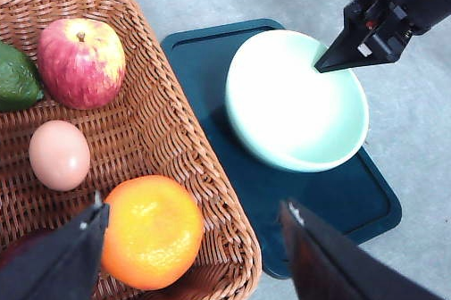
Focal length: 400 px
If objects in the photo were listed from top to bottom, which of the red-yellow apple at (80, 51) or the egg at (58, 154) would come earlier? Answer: the red-yellow apple
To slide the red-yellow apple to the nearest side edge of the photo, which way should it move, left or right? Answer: left
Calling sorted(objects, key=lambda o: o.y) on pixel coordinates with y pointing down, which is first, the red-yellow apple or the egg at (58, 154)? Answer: the red-yellow apple
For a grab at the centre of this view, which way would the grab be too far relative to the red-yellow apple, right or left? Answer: right
